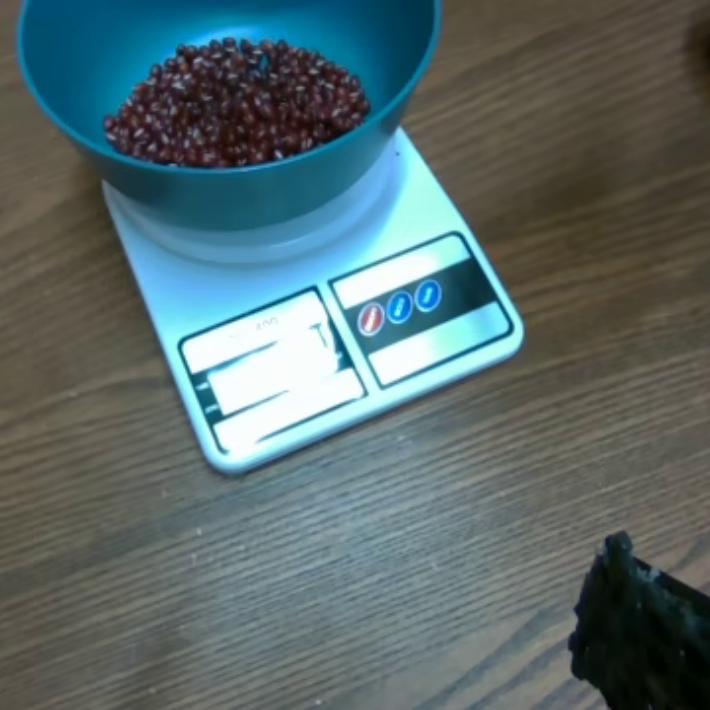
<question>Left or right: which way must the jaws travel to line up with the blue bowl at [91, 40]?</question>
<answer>left</answer>
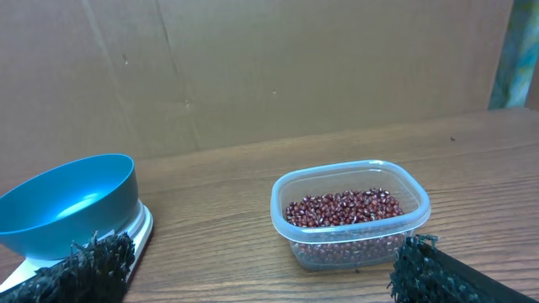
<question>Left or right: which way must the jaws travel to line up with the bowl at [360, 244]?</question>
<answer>right</answer>
